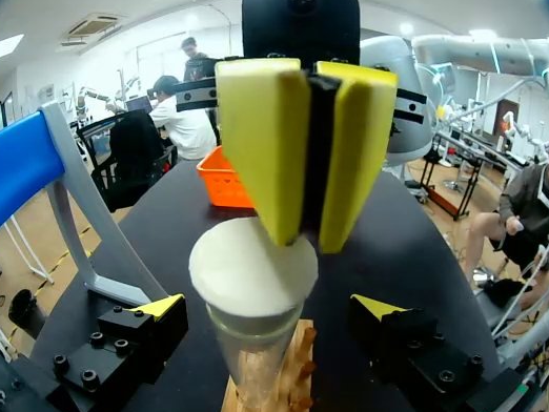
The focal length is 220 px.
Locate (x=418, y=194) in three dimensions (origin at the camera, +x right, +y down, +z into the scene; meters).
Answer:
(1.466, -0.128, 1.943)

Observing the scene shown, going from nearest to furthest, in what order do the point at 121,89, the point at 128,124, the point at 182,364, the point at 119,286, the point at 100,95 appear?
the point at 182,364 → the point at 119,286 → the point at 128,124 → the point at 100,95 → the point at 121,89

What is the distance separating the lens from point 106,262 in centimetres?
30.1

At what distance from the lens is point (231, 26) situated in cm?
375.7

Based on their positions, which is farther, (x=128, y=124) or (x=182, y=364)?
(x=128, y=124)

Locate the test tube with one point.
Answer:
(256, 365)

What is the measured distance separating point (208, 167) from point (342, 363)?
422 millimetres

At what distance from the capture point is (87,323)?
0.649 ft

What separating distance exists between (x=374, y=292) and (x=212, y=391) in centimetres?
24.4

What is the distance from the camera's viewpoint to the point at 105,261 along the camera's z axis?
30.3 cm

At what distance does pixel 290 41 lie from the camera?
9.7cm

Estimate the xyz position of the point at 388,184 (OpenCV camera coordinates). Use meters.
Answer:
(0.318, -0.063, 0.564)

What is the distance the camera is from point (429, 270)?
303mm

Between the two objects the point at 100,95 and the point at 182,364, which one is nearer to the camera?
the point at 182,364

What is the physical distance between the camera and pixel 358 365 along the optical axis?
189 millimetres

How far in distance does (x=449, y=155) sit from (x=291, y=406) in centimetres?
483.5

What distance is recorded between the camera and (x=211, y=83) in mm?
101

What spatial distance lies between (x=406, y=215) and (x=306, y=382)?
0.408 meters

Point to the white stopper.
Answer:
(253, 270)
